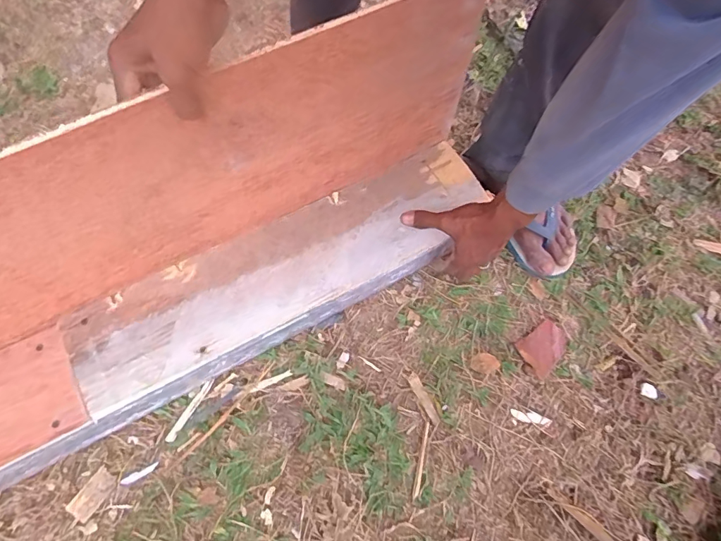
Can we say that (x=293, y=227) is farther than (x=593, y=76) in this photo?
Yes

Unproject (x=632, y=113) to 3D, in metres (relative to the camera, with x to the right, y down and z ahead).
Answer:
(0.192, -0.111, 0.318)

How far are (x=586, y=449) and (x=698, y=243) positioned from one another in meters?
0.358

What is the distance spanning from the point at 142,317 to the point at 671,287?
71.2 centimetres

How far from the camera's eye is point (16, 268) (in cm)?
43.5

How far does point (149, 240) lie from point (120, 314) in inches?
4.23

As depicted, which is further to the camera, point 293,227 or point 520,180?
point 293,227

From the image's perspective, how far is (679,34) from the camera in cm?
27.2

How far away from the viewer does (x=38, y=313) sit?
0.510m

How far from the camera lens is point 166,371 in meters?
0.520

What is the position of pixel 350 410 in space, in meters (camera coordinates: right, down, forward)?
(-0.012, 0.174, 0.565)

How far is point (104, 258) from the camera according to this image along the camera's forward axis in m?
0.490

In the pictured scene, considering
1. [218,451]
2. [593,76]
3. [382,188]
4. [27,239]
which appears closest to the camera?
[593,76]

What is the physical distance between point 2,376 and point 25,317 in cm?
7.9

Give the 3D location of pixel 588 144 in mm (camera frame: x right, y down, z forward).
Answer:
(178, -98, 352)

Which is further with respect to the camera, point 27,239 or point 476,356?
point 476,356

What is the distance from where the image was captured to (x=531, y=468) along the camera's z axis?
0.539 m

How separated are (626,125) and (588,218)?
15.51 inches

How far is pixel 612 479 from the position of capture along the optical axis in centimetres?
53.6

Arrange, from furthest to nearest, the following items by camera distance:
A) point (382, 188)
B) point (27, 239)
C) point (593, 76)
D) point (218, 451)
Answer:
point (382, 188)
point (218, 451)
point (27, 239)
point (593, 76)

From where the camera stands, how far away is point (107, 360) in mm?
522

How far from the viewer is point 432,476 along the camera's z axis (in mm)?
528

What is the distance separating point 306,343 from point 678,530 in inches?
18.89
